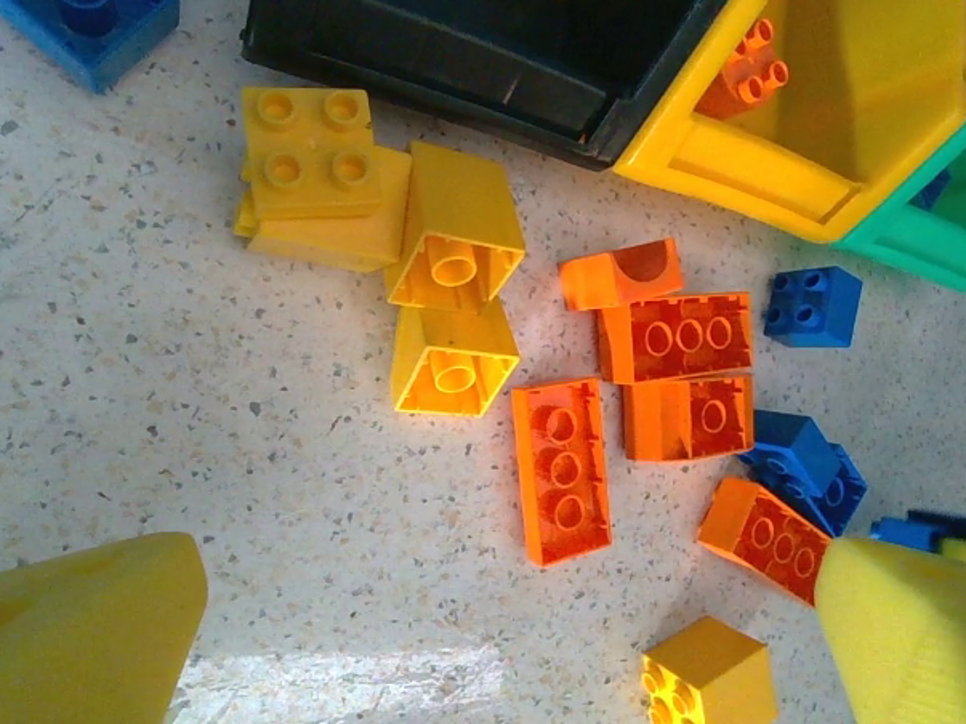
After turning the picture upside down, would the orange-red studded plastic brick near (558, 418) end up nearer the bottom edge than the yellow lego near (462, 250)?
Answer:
no
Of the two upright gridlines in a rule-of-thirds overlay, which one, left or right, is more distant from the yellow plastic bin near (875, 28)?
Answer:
left
